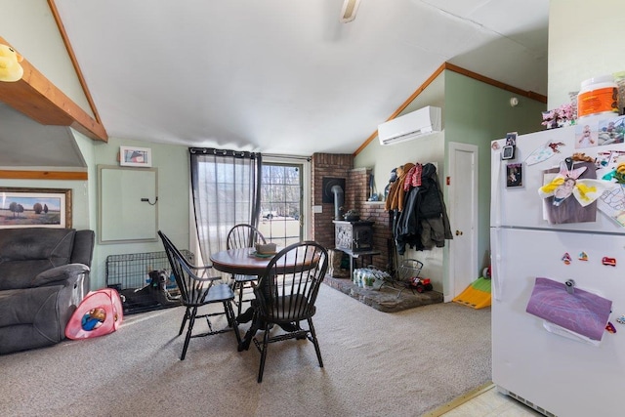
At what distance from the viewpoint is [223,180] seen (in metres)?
4.34

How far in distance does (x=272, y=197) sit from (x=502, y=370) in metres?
3.78

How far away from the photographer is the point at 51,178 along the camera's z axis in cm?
341

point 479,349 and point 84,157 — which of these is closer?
point 479,349

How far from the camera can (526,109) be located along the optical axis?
13.6 feet

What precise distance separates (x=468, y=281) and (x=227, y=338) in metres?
3.06

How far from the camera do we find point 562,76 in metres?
2.12

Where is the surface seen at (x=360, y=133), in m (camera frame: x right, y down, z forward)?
(0.76, -1.18, 4.55)

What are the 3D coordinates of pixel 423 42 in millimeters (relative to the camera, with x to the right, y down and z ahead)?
(1149, -1720, 3008)

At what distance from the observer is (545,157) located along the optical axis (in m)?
1.62

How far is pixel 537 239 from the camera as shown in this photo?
1661 millimetres

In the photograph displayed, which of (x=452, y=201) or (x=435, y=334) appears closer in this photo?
(x=435, y=334)

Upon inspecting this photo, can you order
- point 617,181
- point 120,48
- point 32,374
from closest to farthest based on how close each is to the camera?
point 617,181, point 32,374, point 120,48

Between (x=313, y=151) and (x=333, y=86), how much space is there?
5.24ft

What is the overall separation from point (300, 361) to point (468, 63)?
371 centimetres

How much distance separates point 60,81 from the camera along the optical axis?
2.53 metres

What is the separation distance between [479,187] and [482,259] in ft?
3.22

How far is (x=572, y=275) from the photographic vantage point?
1521 mm

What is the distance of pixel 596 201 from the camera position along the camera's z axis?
1.42 metres

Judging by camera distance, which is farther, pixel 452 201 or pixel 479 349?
pixel 452 201

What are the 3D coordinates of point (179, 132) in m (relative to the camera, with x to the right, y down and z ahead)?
(-1.76, -1.00, 3.83)

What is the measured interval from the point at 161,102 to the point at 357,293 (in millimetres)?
3248

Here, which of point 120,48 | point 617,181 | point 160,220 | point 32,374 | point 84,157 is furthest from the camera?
point 160,220
